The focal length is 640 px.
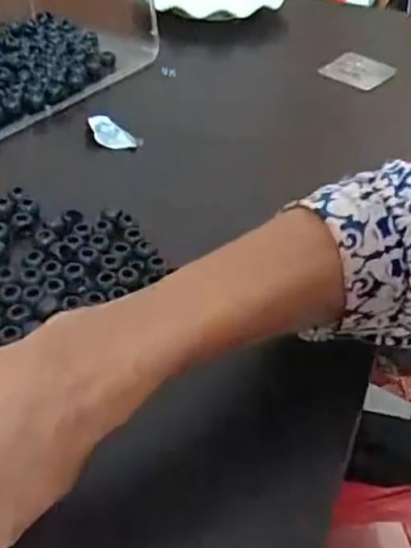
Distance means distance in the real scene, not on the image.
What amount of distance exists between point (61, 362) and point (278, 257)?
4.18 inches

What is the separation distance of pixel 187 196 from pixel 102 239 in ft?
1.286

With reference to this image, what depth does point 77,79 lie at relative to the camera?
561mm

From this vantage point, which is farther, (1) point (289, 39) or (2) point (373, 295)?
(1) point (289, 39)

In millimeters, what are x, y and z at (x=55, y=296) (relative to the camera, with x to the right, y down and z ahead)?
(-88, 13, 370)

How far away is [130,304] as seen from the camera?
27.0 centimetres

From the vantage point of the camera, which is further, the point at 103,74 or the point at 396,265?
the point at 103,74

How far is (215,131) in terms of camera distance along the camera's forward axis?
0.694 meters

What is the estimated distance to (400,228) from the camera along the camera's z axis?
29.8 centimetres

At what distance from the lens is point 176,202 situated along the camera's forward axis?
799 millimetres

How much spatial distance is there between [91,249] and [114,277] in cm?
3.0

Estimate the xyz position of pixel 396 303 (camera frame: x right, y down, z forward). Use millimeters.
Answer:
(91, 14, 311)

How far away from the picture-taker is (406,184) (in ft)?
1.007

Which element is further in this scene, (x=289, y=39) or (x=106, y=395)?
(x=289, y=39)

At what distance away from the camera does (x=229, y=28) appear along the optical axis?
704mm

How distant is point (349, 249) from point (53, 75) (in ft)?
1.228

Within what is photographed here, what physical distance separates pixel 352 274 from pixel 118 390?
0.122 m

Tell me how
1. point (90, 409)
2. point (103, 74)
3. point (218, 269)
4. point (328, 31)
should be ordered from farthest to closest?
point (328, 31)
point (103, 74)
point (218, 269)
point (90, 409)

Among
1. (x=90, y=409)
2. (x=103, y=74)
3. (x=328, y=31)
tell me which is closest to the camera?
(x=90, y=409)

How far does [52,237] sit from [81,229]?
0.065ft

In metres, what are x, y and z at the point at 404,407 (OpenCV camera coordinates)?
(0.198, 0.132, 0.655)

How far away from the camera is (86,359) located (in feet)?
0.778

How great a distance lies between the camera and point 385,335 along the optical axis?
0.339 metres
